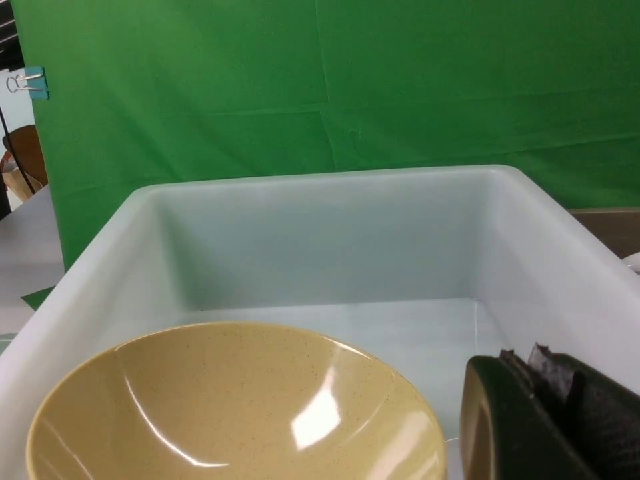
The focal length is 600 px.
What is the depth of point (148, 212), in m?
0.608
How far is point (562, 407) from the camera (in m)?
0.097
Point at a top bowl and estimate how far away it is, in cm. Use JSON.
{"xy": [234, 406], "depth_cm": 42.0}
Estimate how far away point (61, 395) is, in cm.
34.7
